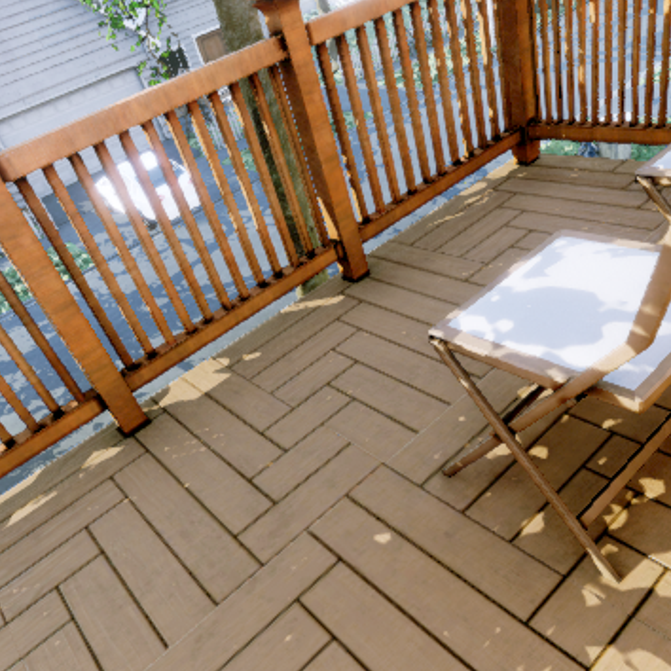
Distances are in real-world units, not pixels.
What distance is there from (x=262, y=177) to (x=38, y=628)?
5.16ft

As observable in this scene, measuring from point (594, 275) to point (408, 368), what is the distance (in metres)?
0.85

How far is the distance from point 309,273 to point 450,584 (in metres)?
1.42

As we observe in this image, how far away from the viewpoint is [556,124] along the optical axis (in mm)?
2908

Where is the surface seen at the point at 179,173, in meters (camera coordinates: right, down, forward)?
(-4.19, -4.26, 16.67)

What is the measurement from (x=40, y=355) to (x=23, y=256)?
11.7 meters

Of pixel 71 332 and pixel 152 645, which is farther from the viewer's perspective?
pixel 71 332

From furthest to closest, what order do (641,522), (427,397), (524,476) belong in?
(427,397) → (524,476) → (641,522)

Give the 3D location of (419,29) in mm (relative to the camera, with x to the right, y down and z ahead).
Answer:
(329, -1182, 2477)

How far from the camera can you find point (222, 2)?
698 cm

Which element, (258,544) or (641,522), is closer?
(641,522)

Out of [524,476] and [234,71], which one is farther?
[234,71]

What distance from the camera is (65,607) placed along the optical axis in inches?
60.8

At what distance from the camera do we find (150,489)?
6.04 ft

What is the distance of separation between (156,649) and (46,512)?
0.74 meters

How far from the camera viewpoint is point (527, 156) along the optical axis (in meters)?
3.08

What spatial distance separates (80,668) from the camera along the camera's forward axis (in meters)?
1.38

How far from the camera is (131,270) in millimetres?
1994

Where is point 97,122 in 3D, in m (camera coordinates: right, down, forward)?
(-0.68, -0.60, 1.80)

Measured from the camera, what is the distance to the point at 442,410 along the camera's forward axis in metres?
1.79

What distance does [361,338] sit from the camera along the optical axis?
2225 mm

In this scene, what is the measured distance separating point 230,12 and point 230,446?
6.46m

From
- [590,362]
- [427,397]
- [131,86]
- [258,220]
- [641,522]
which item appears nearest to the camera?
[590,362]
